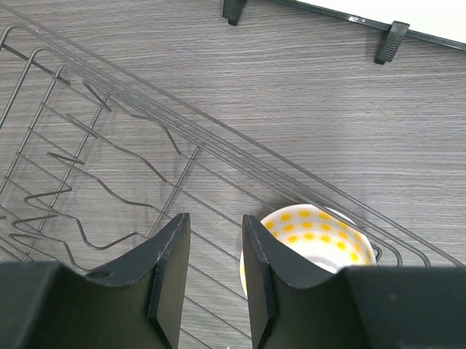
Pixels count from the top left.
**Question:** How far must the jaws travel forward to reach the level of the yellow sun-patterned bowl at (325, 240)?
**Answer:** Approximately 5.1 centimeters.

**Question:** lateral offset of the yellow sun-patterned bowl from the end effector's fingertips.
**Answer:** 9.6 centimeters right, roughly.

